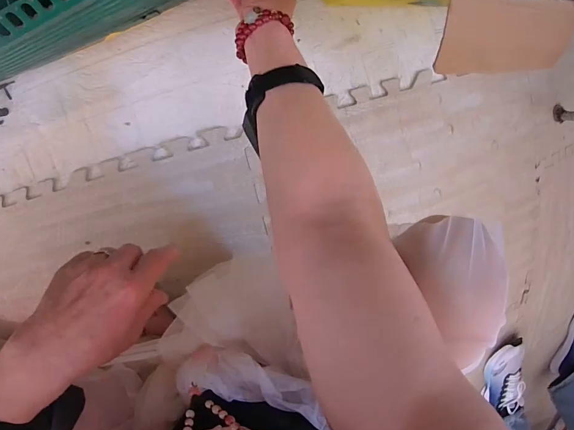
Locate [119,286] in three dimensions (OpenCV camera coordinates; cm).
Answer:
(-11.8, 5.4, 24.8)

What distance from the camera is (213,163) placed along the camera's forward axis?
541 millimetres

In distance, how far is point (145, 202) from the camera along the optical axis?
53.9cm

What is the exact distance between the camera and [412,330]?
0.657 ft

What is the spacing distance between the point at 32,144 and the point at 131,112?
174mm

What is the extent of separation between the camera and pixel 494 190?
638 mm

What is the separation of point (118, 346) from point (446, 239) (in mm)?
243

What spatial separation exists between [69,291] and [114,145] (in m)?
0.329

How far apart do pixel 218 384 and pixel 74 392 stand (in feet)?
0.419

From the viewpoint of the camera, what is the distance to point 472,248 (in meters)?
0.233

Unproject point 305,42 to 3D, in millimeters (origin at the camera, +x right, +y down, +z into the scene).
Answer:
(37, -246, 504)

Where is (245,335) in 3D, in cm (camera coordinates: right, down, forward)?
(-3.6, 11.7, 34.9)

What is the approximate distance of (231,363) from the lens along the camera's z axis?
309 mm

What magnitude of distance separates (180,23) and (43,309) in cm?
42.6

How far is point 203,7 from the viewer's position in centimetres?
46.7

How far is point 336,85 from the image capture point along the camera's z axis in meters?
0.533

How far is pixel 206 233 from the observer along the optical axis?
1.870ft
